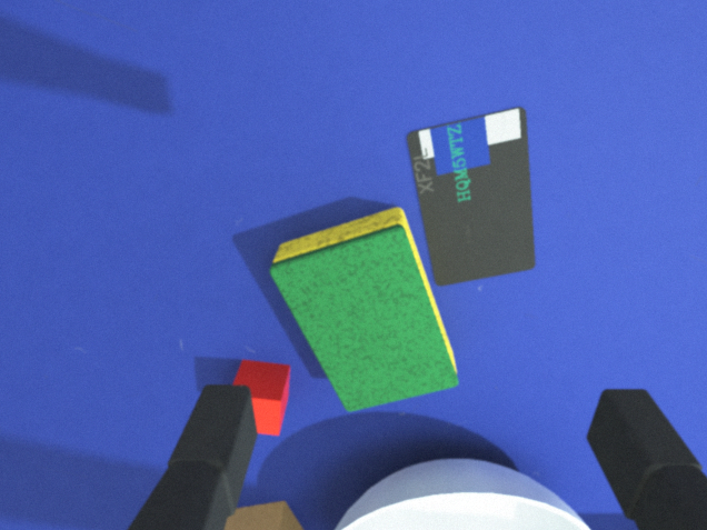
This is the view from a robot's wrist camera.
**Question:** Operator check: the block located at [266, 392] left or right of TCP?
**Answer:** left

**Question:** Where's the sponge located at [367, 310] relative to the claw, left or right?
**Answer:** left

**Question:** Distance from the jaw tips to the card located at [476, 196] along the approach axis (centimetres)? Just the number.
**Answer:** 14.5

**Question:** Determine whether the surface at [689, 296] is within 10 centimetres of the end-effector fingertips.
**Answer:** no

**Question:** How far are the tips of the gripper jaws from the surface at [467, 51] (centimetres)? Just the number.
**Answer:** 15.7

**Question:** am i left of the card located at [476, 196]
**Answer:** yes

